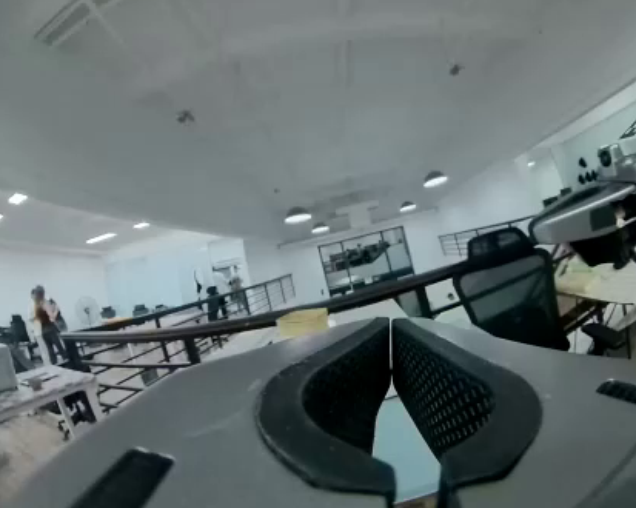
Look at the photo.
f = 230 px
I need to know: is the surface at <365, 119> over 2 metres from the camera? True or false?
True
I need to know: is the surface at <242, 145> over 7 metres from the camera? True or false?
False
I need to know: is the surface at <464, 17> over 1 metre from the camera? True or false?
True
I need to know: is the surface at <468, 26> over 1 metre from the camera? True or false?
True
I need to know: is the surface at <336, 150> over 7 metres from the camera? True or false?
False
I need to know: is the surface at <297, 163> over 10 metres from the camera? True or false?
False
